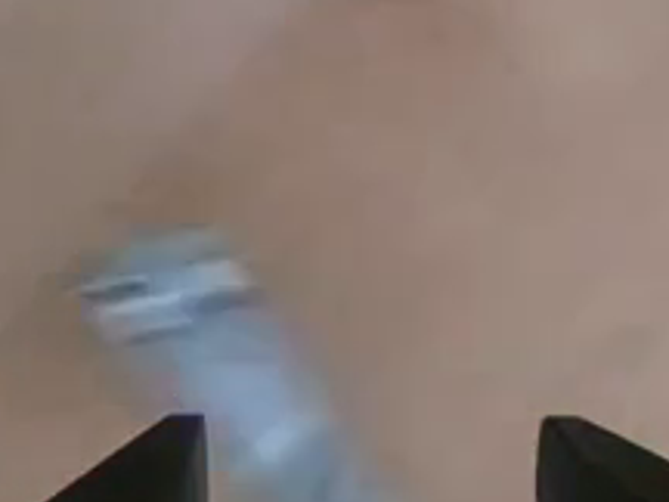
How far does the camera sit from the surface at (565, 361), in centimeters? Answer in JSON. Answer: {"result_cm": 17.8}
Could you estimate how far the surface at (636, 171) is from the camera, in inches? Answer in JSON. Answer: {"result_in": 6.9}
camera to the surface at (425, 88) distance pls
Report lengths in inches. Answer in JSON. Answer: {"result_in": 6.4}
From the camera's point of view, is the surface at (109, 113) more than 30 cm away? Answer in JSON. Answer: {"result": false}
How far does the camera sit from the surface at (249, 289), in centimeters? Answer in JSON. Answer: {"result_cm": 15.9}
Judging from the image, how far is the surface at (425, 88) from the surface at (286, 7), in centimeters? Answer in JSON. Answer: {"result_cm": 2.6}
